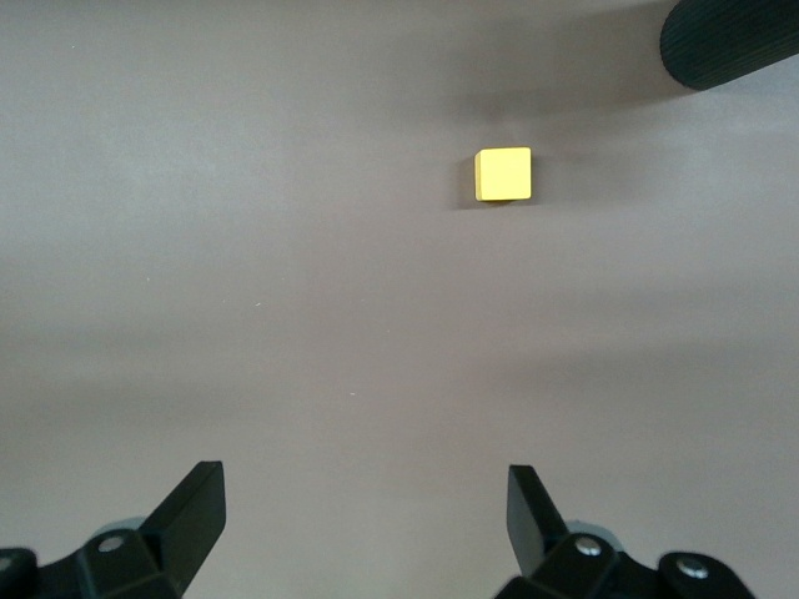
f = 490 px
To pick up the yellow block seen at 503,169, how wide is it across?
5.4 centimetres
